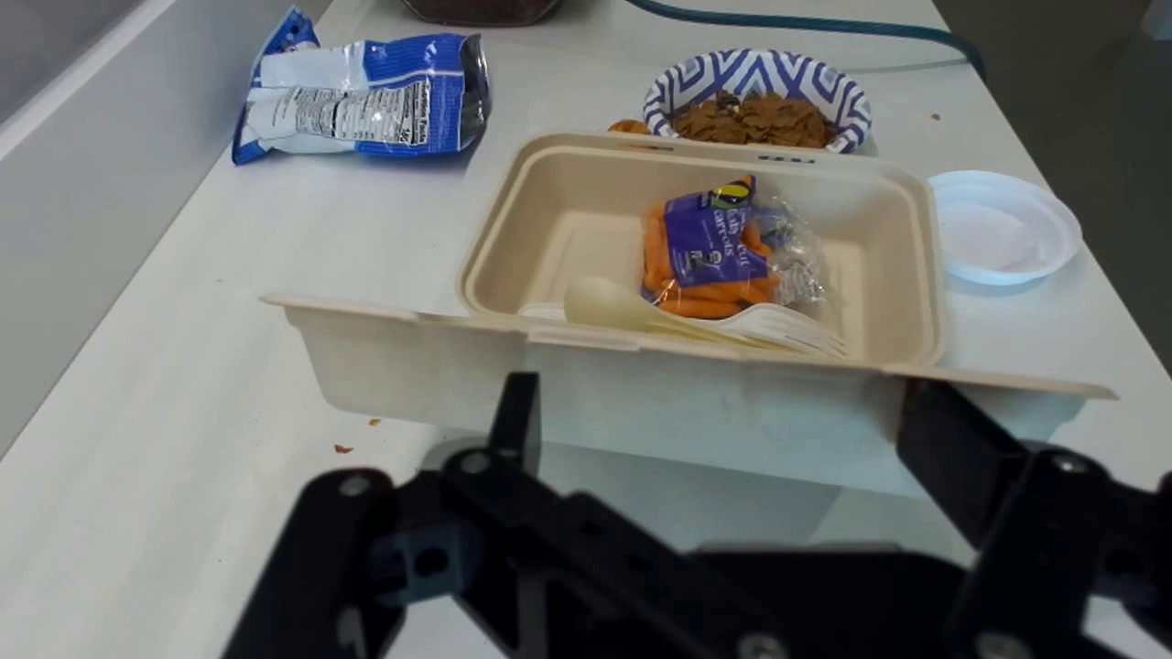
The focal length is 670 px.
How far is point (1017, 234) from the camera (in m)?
0.41
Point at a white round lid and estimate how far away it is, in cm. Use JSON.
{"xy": [1011, 234], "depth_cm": 40.9}
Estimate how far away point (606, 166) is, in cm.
36.0
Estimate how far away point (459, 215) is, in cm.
44.8
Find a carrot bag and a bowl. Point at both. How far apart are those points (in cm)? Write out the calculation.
Carrot bag: pixel (730, 245), depth ≈ 32.4 cm
Bowl: pixel (746, 70), depth ≈ 50.2 cm
Offset in the image plane ≈ 16.2 cm
Depth offset = 50.2 - 32.4 = 17.8 cm
Straight-line distance = √(offset in the image plane² + depth offset²) = √(16.2² + 17.8²) = 24.1 cm
